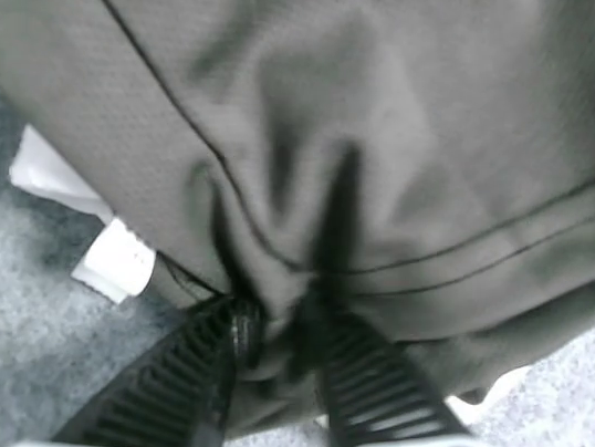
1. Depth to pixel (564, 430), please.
6.1 inches
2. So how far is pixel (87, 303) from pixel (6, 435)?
1.4 inches
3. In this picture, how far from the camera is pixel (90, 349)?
4.8 inches
